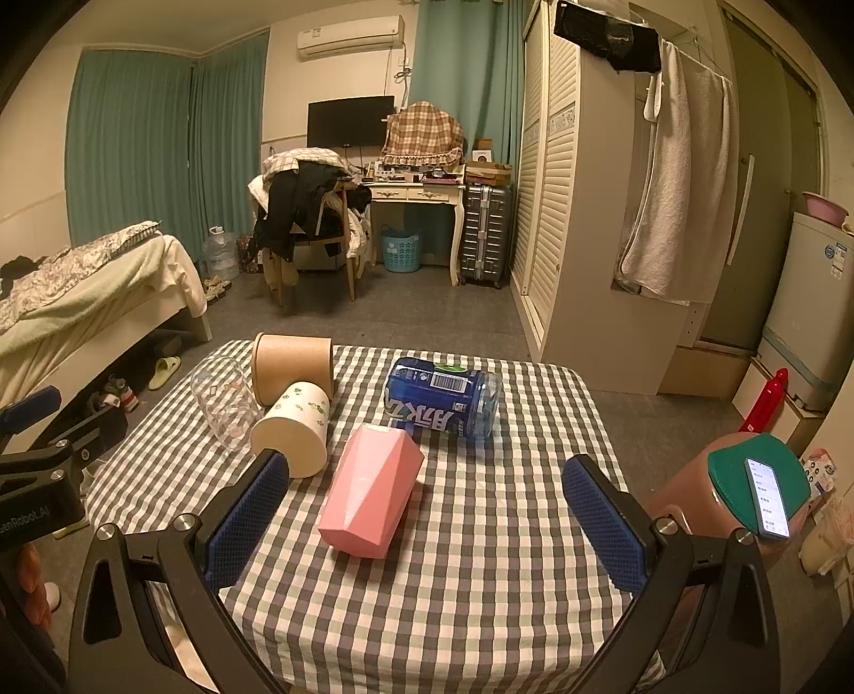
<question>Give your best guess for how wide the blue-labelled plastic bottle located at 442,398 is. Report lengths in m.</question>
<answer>I'd put it at 0.066 metres.</answer>
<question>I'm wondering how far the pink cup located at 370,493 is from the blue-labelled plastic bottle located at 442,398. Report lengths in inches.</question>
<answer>It's about 4.8 inches.</answer>
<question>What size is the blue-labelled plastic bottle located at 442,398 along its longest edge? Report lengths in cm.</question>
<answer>My estimate is 11.0 centimetres.</answer>
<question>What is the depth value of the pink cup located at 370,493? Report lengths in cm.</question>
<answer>Roughly 21.4 centimetres from the viewpoint.</answer>
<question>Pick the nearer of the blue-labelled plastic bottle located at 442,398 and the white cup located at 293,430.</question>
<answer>The nearer one is the white cup.</answer>
